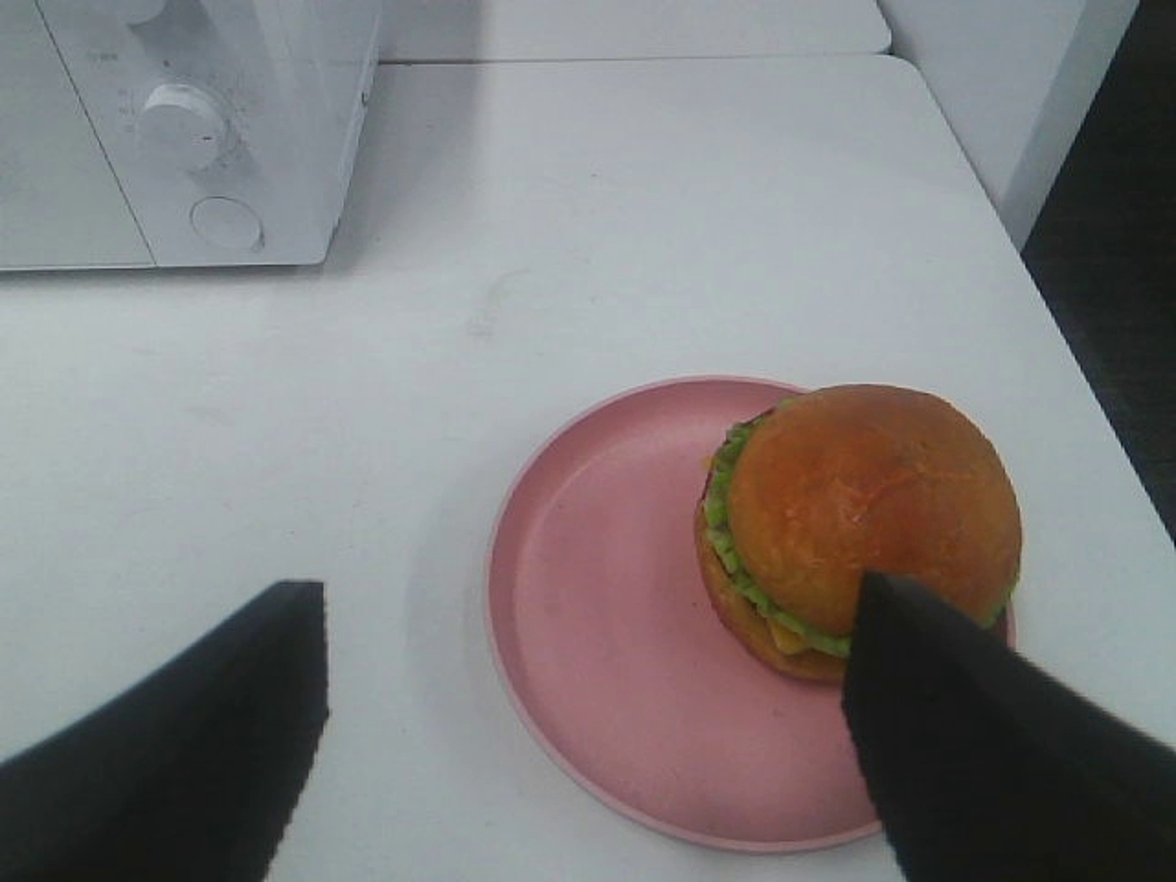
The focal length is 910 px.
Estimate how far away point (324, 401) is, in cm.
46.8
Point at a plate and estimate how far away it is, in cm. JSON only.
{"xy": [607, 644], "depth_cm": 37.6}
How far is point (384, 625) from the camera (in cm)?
38.8
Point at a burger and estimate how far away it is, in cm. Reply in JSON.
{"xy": [855, 498], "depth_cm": 31.1}
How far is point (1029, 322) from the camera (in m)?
0.507
